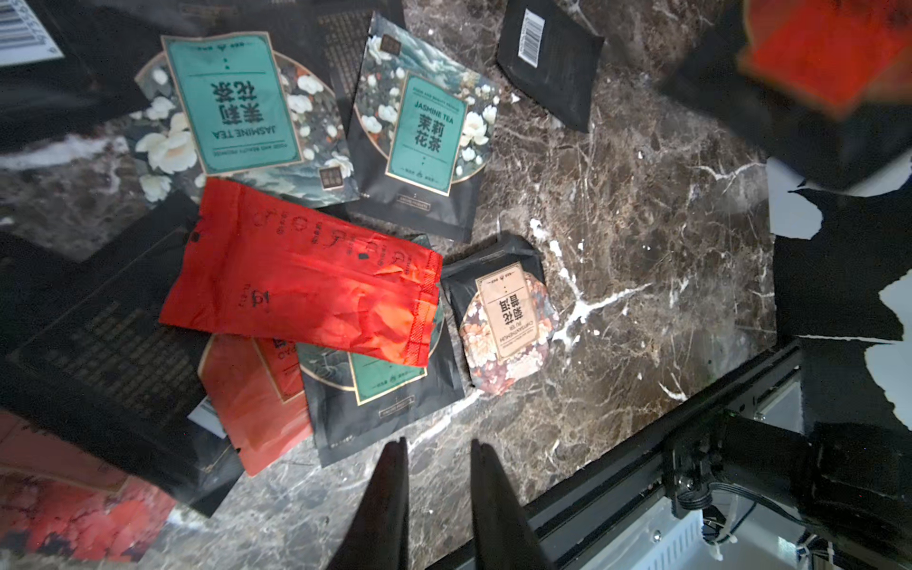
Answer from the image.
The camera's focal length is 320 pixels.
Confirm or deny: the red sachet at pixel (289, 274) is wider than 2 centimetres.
yes

